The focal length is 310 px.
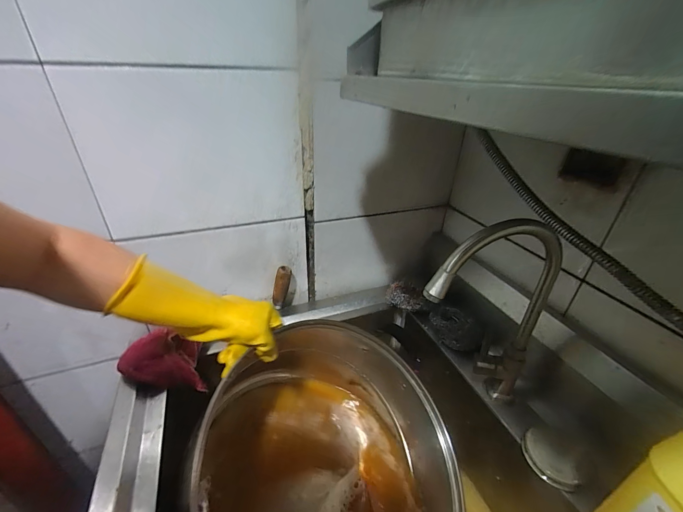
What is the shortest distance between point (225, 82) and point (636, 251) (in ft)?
2.153

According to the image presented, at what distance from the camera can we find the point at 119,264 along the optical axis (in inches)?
13.67

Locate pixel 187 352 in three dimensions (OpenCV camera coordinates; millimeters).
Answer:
(-282, 176, 569)

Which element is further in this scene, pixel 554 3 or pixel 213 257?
pixel 213 257

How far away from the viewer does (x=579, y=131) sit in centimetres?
15.2

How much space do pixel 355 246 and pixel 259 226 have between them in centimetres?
21.5

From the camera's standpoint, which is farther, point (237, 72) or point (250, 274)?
point (250, 274)

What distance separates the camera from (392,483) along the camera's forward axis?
54.7 cm

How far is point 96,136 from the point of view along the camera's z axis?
1.483 ft

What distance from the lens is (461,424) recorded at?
59.7 centimetres

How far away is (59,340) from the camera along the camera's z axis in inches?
22.28

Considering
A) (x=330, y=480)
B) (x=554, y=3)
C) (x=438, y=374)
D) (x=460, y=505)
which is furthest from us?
(x=438, y=374)

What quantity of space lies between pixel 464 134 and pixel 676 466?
426mm

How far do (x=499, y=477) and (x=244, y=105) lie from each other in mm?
753

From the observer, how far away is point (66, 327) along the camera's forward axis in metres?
0.558

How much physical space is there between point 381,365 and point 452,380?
14.0cm

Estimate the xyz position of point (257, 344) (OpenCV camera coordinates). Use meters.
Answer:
(-0.115, 0.121, 0.425)

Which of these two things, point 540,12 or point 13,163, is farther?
point 13,163

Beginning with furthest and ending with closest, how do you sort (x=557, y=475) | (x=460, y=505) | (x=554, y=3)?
(x=460, y=505) > (x=557, y=475) > (x=554, y=3)

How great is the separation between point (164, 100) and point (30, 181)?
225mm

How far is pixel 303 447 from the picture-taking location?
585 millimetres

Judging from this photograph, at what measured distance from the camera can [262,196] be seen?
56.6 centimetres

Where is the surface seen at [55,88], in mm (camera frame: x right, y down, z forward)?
(-376, -221, 410)
